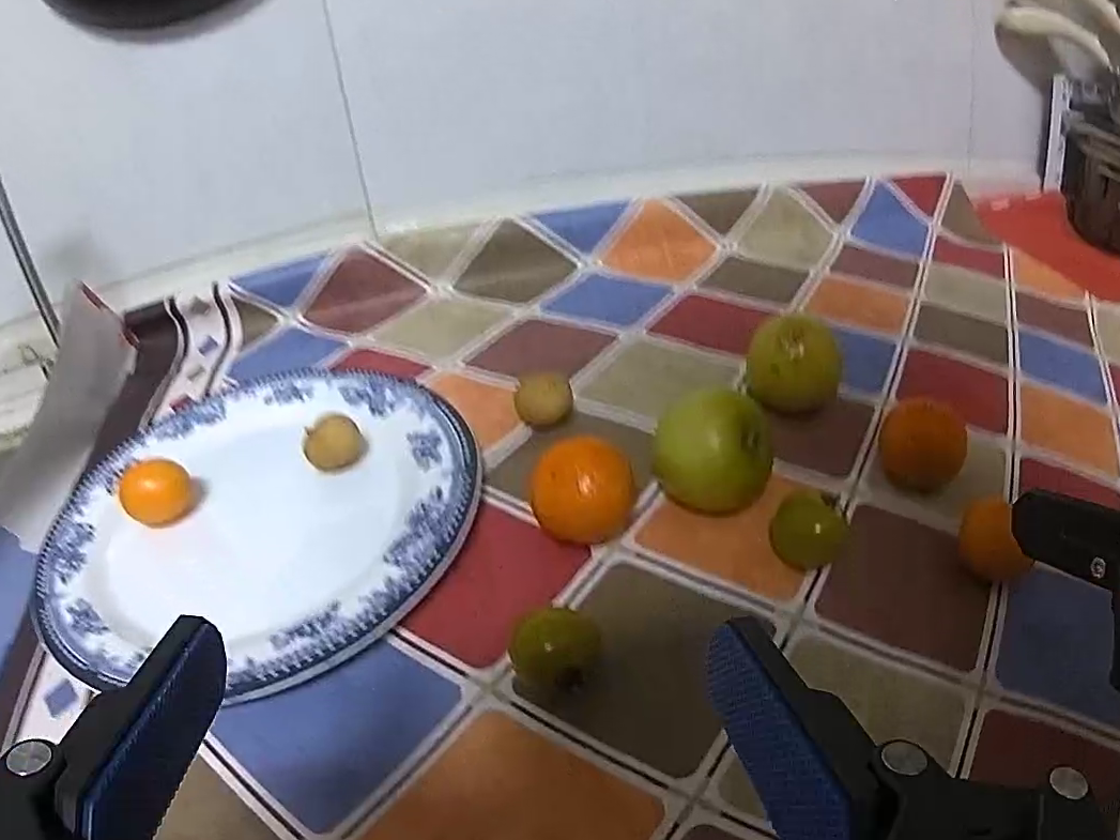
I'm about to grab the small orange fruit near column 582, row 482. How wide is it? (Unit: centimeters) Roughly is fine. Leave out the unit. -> 4
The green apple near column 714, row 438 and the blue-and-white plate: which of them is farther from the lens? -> blue-and-white plate
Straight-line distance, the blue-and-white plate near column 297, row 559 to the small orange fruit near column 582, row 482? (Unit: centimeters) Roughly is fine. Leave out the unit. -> 12
